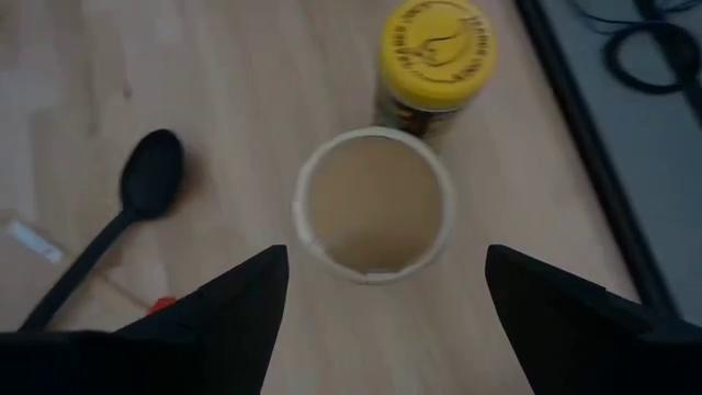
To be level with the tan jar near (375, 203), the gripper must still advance 0.034m.
